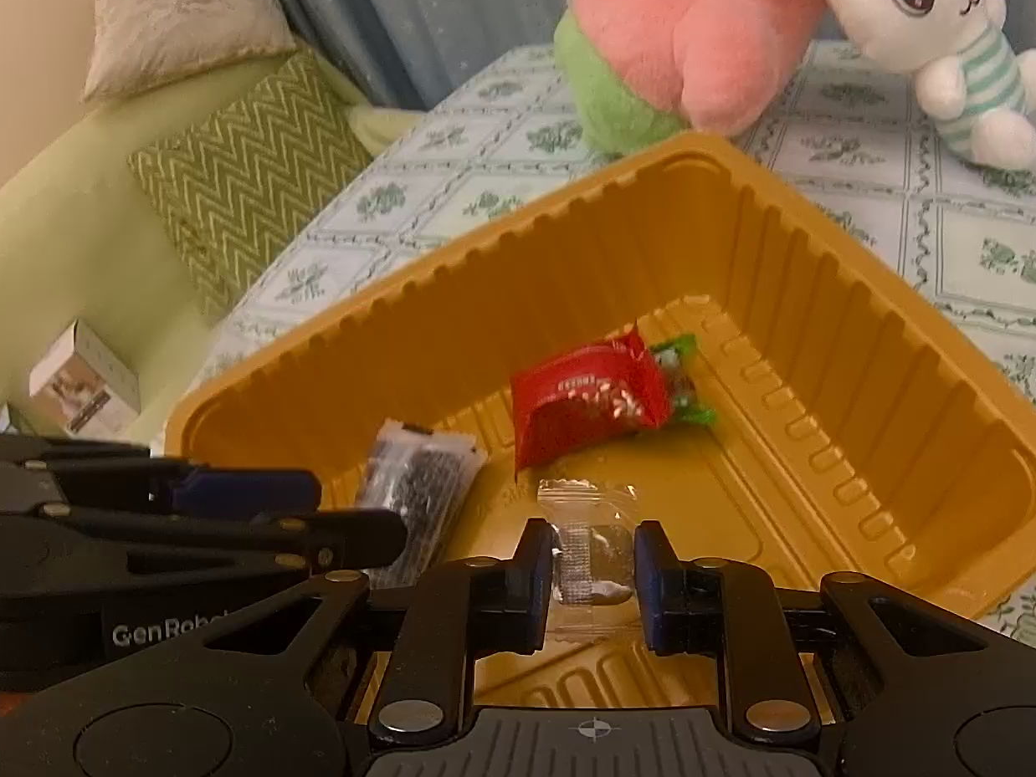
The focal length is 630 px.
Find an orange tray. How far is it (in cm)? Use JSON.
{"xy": [867, 442], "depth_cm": 20.1}
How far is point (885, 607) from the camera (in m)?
0.079
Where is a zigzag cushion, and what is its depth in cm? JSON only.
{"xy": [234, 186], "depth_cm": 91.5}
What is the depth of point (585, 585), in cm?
12.9
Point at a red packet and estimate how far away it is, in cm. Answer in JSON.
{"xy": [606, 390], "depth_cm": 22.5}
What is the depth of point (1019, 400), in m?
0.143
